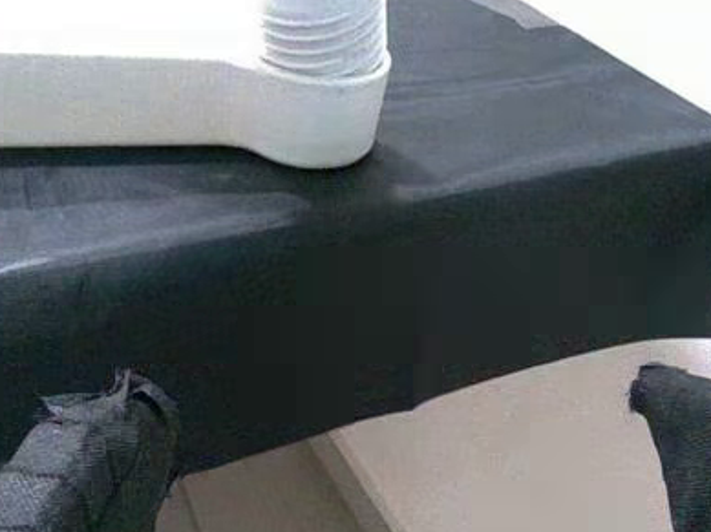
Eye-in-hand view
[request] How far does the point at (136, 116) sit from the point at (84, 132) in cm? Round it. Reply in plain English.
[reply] Straight-line distance, the point at (84, 132) to the point at (136, 116): 2 centimeters.
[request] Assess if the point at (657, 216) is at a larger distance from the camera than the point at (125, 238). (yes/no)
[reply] Yes
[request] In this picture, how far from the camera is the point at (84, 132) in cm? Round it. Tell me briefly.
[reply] The depth at the point at (84, 132) is 30 centimeters.
